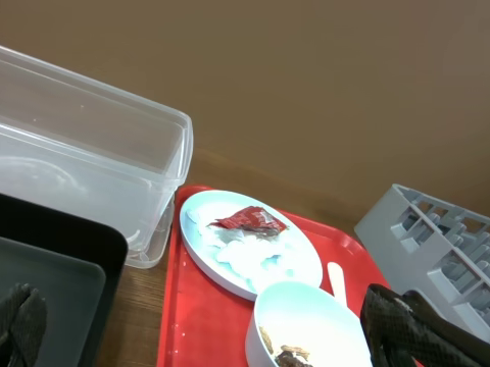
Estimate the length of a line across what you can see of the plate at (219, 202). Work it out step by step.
True size ≈ 18.1 cm
Edge pixels: (180, 211), (318, 286)
Size in pixels = √((318 − 180)² + (286 − 211)²) = 157 px
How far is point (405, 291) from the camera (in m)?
0.444
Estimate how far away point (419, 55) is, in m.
0.547
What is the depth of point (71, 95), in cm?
41.4
